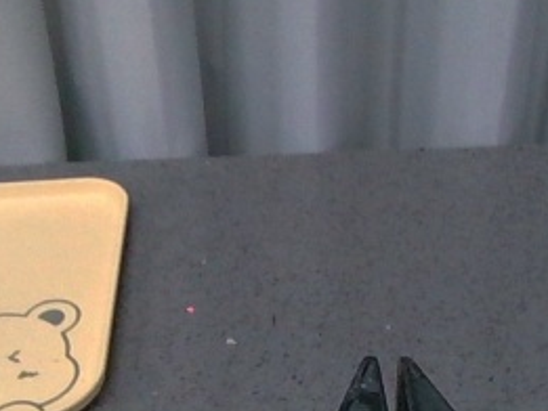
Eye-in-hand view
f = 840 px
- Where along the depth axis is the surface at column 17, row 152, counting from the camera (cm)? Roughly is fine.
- The depth is 64cm.
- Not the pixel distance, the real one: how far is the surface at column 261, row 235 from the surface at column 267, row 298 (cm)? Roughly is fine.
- Close to 7cm.
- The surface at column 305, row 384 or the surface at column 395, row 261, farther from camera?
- I think the surface at column 395, row 261.
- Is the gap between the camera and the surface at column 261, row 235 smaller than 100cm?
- Yes.
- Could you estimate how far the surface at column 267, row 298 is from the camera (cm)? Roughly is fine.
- Close to 51cm.
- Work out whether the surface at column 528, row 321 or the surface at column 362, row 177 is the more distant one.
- I think the surface at column 362, row 177.
